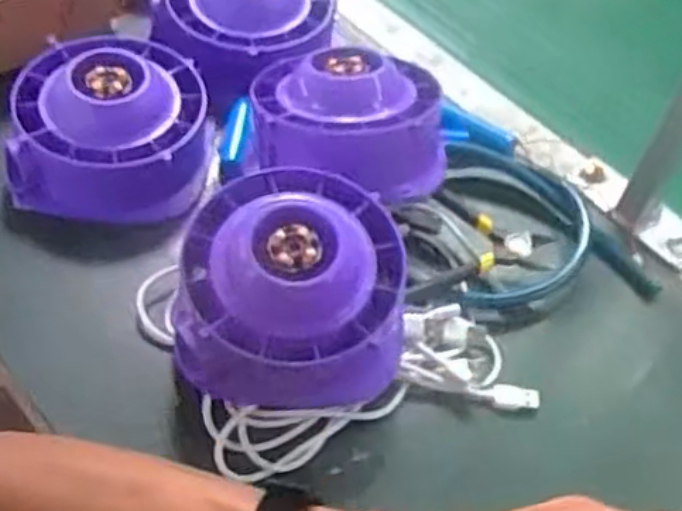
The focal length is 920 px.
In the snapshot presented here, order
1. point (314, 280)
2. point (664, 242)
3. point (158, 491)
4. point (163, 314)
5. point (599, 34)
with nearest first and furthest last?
point (158, 491), point (314, 280), point (163, 314), point (664, 242), point (599, 34)

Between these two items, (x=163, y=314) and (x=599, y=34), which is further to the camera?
(x=599, y=34)

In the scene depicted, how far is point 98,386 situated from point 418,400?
19.5 cm

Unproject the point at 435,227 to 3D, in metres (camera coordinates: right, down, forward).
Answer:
(0.066, -0.019, 0.647)

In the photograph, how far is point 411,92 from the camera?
626 millimetres

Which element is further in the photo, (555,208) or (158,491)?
(555,208)

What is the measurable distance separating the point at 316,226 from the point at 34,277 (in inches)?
7.95

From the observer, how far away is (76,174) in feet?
2.05

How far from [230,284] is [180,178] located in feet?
0.47

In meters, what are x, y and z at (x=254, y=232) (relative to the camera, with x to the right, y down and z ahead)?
(-0.050, -0.013, 0.525)

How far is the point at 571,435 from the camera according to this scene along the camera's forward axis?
557mm

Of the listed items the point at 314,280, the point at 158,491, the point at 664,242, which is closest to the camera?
the point at 158,491

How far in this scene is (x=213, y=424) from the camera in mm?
520

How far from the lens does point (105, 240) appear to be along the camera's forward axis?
2.020 ft

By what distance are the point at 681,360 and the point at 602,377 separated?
5.6 centimetres

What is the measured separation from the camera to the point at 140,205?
636 millimetres

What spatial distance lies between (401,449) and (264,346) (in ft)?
0.36

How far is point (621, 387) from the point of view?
580 mm

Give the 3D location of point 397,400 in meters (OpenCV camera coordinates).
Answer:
(0.034, 0.087, 0.550)

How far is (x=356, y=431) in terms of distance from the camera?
53.9 centimetres

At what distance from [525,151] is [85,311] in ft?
1.13

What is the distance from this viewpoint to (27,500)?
38.4 cm

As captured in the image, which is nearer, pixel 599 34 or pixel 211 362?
pixel 211 362
